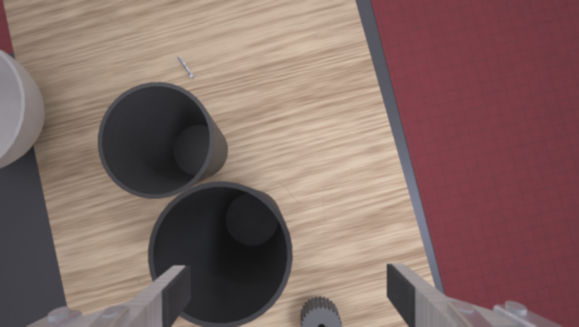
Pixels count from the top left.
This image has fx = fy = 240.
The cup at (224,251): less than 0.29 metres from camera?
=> yes
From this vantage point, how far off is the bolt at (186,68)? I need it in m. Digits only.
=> 0.242
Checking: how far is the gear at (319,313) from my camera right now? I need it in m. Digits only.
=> 0.214
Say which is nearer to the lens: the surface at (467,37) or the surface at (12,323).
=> surface at (12,323)
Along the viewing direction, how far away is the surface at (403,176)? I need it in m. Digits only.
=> 0.237
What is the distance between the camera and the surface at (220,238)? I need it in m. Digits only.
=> 0.214
